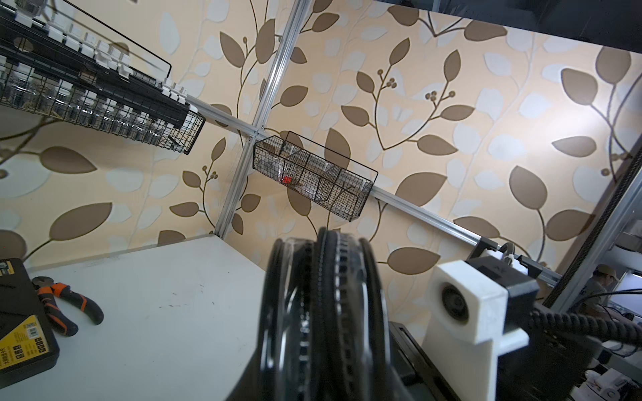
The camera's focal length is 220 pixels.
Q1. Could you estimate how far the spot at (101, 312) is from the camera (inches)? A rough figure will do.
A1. 16

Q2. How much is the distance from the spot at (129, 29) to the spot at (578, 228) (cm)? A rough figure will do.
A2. 110

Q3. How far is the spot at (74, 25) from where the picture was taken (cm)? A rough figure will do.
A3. 39

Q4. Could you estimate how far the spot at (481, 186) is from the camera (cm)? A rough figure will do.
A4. 63

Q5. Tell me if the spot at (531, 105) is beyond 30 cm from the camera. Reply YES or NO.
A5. YES

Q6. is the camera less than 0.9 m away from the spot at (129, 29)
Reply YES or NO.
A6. YES

